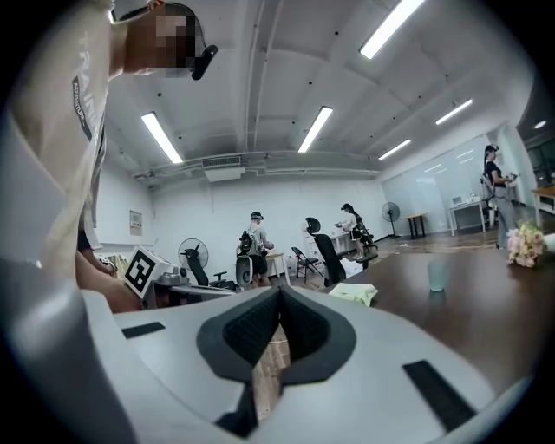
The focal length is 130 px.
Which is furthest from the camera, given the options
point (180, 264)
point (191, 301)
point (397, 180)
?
point (397, 180)

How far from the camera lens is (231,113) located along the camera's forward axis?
79.72 inches

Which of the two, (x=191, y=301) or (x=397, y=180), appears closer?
(x=191, y=301)

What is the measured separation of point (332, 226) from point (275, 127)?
10.697ft

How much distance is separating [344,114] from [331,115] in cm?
37.2

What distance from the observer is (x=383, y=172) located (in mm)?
4395

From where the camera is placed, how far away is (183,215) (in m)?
3.025

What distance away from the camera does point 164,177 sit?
2.908 m

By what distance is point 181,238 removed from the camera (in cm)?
291.8

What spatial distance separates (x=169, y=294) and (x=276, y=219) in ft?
11.354

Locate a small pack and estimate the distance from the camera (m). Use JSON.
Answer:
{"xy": [354, 293], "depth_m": 0.415}

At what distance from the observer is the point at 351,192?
4387mm

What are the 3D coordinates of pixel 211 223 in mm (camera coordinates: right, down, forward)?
(-1809, 26, 3184)

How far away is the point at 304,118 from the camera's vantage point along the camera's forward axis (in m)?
2.649

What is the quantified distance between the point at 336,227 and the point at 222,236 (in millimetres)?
3392

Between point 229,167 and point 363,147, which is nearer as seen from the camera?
point 229,167

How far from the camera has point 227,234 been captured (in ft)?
10.608

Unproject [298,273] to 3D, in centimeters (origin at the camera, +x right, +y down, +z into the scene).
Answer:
(45.7, 127.9, 311.6)
